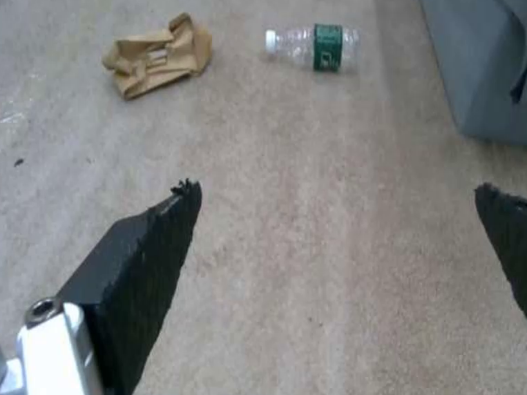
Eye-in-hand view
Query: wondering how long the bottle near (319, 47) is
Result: 17.4 centimeters.
